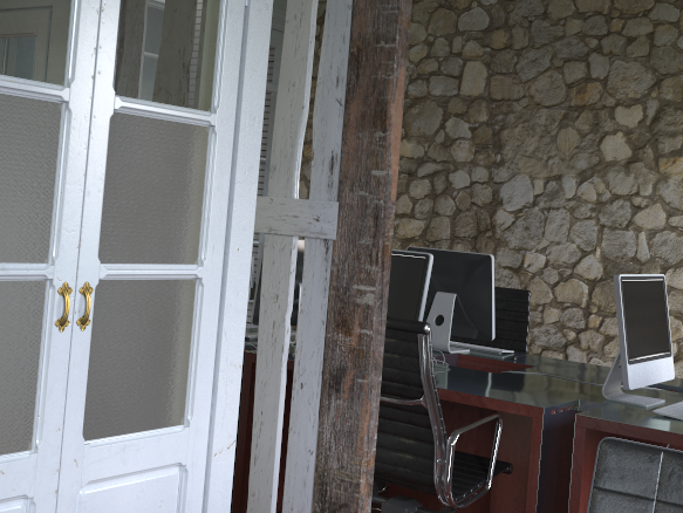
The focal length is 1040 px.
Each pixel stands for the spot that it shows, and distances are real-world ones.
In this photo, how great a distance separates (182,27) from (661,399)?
234 centimetres

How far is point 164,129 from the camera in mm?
2810

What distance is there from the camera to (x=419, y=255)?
443cm

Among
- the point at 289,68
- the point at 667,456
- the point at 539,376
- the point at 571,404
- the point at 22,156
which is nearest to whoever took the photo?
the point at 667,456

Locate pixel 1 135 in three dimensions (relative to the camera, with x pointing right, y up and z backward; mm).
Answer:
(-780, 281, -2421)

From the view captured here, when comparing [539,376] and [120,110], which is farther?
[539,376]

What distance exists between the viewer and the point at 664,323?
13.4ft

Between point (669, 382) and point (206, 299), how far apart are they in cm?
242

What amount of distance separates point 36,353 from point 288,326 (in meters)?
1.00

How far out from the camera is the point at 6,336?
8.17 ft

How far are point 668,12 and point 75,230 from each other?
13.2 ft

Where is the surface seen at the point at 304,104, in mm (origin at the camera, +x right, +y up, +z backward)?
(-121, 493, -3353)

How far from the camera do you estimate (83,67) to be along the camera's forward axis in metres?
2.56

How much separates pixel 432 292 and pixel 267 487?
6.19 ft

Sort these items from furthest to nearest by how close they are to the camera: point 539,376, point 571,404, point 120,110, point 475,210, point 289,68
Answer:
1. point 475,210
2. point 539,376
3. point 571,404
4. point 289,68
5. point 120,110

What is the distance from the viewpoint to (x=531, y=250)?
19.7 feet

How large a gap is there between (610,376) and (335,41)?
169cm

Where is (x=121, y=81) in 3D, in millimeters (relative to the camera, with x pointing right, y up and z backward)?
(-565, 451, -2675)

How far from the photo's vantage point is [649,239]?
18.3 ft

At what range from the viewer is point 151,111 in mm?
2751

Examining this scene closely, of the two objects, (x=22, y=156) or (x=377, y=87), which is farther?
(x=377, y=87)

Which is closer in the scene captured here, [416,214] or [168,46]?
[168,46]

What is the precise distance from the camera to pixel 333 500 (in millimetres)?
3249
